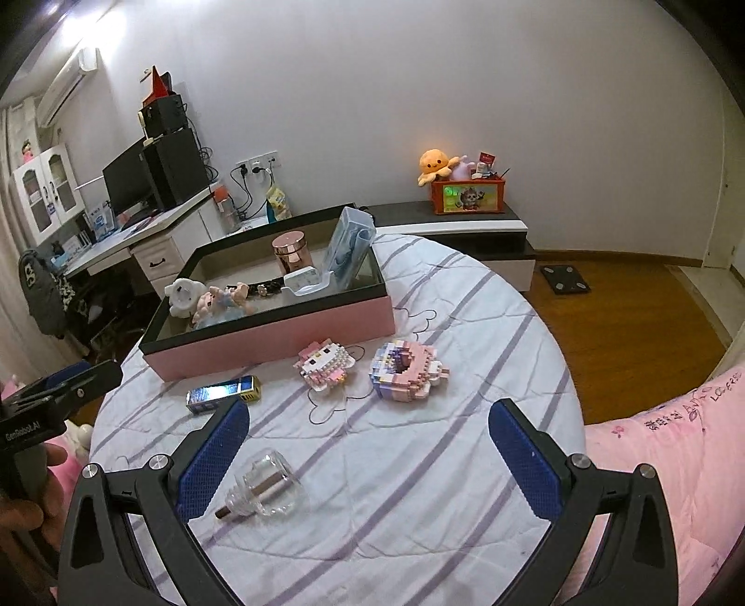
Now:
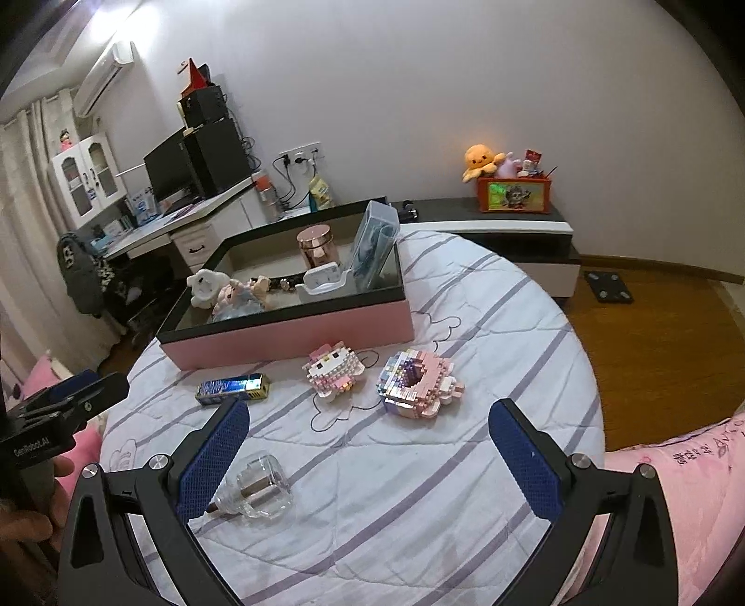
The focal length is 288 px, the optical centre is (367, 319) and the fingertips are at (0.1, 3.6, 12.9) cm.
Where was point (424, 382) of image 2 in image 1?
[414, 367]
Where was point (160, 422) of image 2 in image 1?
[150, 435]
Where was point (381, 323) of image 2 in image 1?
[364, 319]
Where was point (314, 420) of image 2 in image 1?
[312, 414]
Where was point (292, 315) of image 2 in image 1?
[276, 318]
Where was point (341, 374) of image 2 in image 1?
[334, 368]
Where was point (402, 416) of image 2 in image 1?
[396, 400]
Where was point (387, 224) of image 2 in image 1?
[363, 228]
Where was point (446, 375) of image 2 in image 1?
[432, 359]
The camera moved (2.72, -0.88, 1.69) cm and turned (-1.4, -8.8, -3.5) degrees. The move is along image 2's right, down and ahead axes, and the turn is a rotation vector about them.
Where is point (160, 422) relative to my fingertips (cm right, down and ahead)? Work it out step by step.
Same point in image 1: (150, 435)
Lens distortion: too large to triangulate
Estimated depth: about 23.9 cm
Right of the camera: about -22.5 cm
Down from the camera: about 11.2 cm
Offset = (right, down, depth) - fingertips = (-22.5, 11.2, 23.9) - (0.1, 3.6, 12.9) = (-22.6, 7.6, 11.0) cm
Between the fingers? no
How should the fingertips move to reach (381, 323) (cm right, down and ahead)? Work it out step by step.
Same point in image 1: (364, 319)
Lens distortion: small
Corrected for the turn = (364, 319) rotated by (1.4, 8.8, 3.5) degrees = (409, 313)
Shift in x = 409 - 381 = 28 px
Pixels from centre = 409 - 367 = 42 px
Depth = (focal length * move right - pixels from centre * move ahead) / shift = (288 * 2.72 - 42 * 1.69) / 28 = (783.36 - 70.98) / 28 = 712.38 / 28 = 25.4 cm
Right of the camera = (x - centre x) * depth / focal length = (381 - 367) * 25.4 / 288 = 1.2 cm
Down from the camera = (y - centre y) * depth / focal length = (323 - 319) * 25.4 / 288 = 0.4 cm
Offset = (right, down, depth) - fingertips = (1.2, 0.4, 25.4) - (0.1, 3.6, 12.9) = (1.1, -3.2, 12.5) cm
Between the fingers? no
